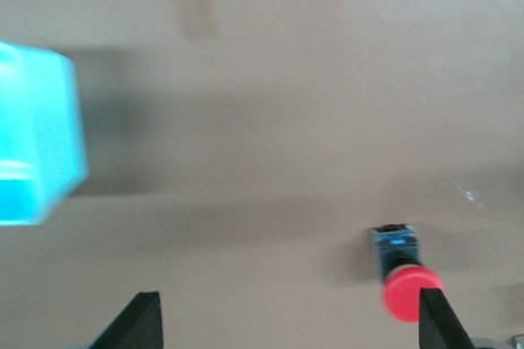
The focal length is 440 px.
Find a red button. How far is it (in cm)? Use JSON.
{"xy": [402, 285], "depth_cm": 27.3}
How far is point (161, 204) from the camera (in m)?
0.333
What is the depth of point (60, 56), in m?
0.301
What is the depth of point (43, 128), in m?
0.271
